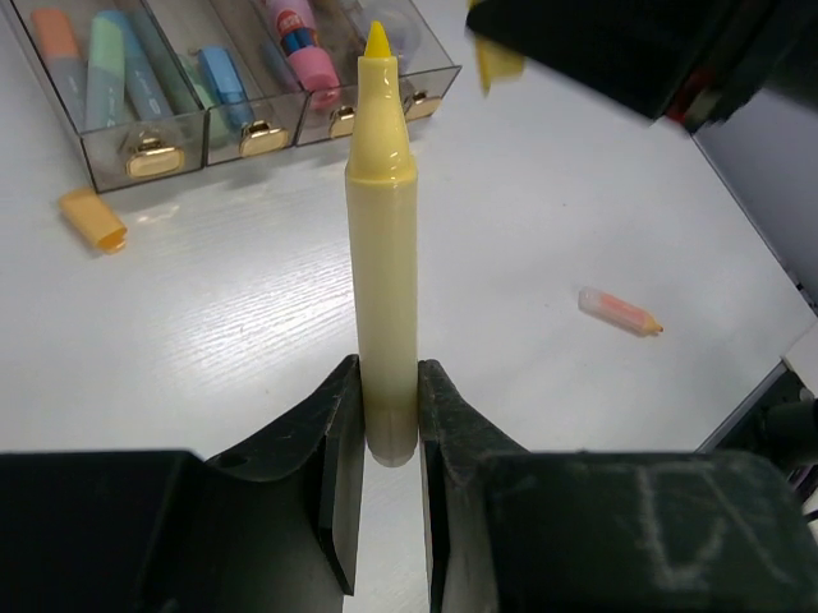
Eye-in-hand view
### Estimate how far from the lens the uncapped yellow marker is. Give it in centimeters. No need to be exact. Leave out the unit.
10

### What's the as-the-crow-flies distance from the uncapped yellow marker at [384, 243] to the loose orange cap at [92, 219]? Give it in centimeters. No need to be exact. Leave out the unit.
31

### For a 4.8 centimeters opening, is the loose orange cap narrow enough? Yes or no?
yes

